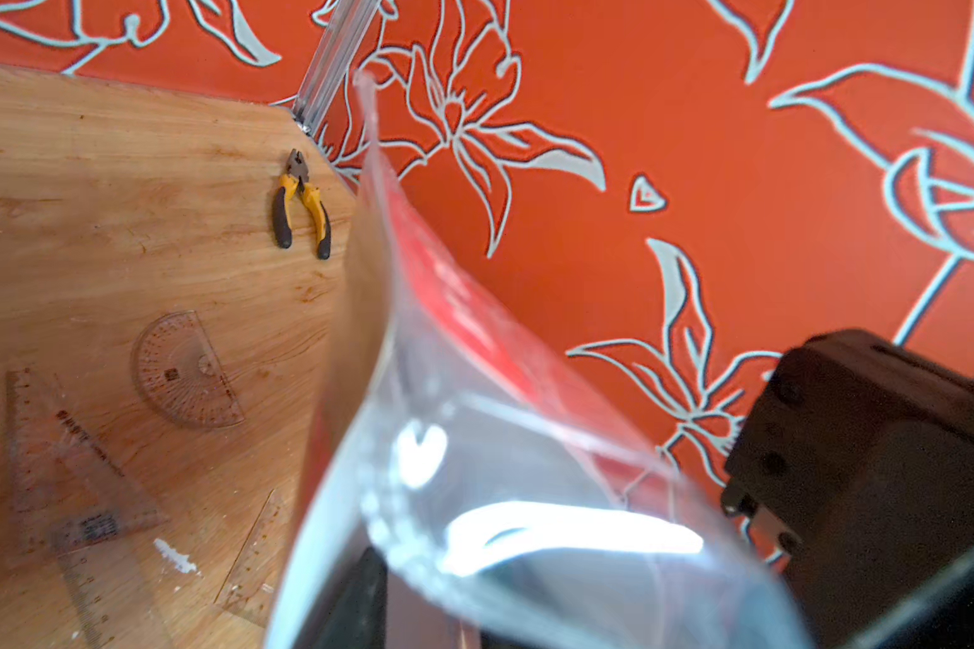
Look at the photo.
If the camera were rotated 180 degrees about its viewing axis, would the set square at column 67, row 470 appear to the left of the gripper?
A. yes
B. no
B
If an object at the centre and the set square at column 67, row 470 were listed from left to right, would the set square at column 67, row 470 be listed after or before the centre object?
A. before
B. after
A
